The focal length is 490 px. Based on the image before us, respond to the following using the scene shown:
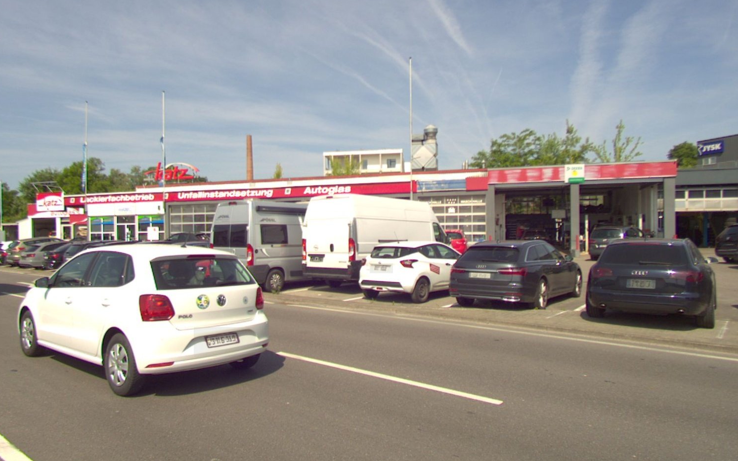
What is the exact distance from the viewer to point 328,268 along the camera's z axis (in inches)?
552

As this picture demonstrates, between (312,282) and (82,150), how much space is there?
42443mm

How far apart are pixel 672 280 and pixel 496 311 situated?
10.2 feet

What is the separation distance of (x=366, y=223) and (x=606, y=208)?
120 ft

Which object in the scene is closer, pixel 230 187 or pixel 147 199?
pixel 147 199

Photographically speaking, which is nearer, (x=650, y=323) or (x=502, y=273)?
(x=650, y=323)

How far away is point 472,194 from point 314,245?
18265 millimetres

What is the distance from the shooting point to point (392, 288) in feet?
38.9

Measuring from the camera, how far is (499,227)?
35781mm

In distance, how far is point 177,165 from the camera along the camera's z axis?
42857 millimetres

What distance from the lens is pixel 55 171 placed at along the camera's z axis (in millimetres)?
66505

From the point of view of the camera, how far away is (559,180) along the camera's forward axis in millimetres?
29304

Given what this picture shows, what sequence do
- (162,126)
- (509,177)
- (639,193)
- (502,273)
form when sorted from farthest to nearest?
(162,126), (639,193), (509,177), (502,273)

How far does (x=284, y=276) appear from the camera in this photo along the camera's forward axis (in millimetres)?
5248

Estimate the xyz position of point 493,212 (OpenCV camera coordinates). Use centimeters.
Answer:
(740, -106, 3031)

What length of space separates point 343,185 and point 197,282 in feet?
93.8

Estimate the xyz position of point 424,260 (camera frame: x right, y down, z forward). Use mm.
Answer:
(1337, 703, 12248)

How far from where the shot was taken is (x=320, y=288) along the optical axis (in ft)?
15.7

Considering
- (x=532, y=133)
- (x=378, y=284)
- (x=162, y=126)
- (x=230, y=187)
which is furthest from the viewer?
(x=532, y=133)

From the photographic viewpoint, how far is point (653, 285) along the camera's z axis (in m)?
8.35

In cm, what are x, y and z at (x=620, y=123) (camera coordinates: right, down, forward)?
(2317, -961, 4791)

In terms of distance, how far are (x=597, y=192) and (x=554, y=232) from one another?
7129mm
